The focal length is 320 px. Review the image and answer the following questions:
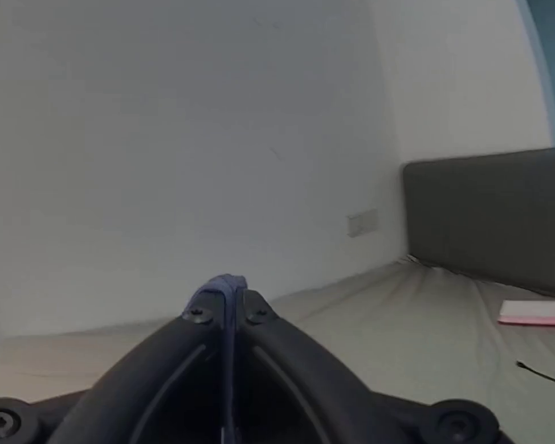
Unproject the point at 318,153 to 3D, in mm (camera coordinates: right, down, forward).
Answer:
(187, -303, 1429)

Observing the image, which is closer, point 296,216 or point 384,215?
point 296,216

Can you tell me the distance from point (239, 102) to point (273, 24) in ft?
1.410

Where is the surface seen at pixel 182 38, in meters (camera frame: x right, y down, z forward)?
(-0.391, -0.766, 1.164)

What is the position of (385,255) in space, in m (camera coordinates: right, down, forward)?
(0.551, 0.183, 1.618)

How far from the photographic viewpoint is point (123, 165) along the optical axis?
1.154 m

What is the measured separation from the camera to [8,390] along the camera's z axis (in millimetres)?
720

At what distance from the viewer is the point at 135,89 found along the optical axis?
1.129m

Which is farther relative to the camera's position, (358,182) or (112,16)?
(358,182)

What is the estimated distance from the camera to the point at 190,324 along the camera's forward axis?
0.299ft

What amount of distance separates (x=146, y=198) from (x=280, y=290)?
0.698m

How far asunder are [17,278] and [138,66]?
1.040m

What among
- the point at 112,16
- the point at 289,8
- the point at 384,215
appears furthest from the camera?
the point at 384,215

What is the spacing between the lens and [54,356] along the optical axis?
3.191 feet

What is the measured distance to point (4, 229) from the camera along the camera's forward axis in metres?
1.010

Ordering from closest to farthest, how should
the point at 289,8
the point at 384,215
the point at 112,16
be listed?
the point at 112,16
the point at 289,8
the point at 384,215

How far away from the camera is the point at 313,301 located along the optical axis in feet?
4.495

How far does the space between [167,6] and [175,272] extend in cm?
115.4

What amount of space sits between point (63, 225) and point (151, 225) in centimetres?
36.5

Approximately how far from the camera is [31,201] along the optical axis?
1.040 m

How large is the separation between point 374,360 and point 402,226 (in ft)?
2.939

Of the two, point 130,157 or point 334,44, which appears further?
point 334,44

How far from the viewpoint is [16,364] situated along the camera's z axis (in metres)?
0.876
